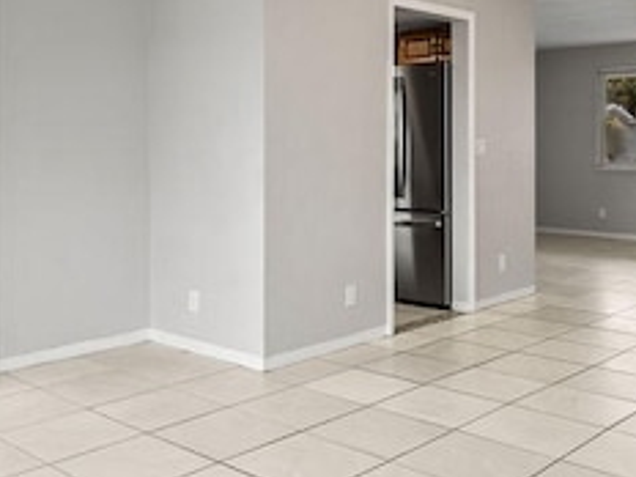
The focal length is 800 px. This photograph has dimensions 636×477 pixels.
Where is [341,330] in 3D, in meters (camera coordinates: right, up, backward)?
(0.13, -0.55, -4.96)

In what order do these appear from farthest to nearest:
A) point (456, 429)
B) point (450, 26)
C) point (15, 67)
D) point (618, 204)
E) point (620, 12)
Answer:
point (618, 204), point (620, 12), point (450, 26), point (15, 67), point (456, 429)

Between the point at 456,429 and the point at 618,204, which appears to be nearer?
the point at 456,429

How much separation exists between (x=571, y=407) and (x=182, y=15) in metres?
3.02

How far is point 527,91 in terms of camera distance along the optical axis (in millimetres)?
6553

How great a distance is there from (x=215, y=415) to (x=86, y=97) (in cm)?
204

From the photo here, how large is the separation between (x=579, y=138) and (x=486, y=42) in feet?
16.8

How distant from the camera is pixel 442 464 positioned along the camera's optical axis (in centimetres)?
317

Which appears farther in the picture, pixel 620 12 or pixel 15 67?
pixel 620 12

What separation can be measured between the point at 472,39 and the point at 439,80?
0.38 metres

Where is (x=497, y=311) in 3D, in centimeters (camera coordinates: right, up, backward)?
(132, -52, -604)

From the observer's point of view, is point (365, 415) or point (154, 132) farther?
point (154, 132)

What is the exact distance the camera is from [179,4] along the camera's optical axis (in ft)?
15.3

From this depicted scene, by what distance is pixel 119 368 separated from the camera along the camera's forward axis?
4435 mm

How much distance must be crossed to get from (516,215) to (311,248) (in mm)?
2422

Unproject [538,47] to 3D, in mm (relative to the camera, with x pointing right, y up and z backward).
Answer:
(2912, 2555, -10596)

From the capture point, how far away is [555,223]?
36.1 feet

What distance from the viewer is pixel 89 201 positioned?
4.64 m

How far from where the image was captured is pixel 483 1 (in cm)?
595

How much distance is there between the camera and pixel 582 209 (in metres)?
10.7

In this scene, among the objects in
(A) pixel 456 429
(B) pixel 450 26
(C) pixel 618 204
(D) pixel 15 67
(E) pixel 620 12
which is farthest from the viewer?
(C) pixel 618 204

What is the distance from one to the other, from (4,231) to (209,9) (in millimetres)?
1695

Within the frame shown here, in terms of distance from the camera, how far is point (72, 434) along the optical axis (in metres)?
3.44
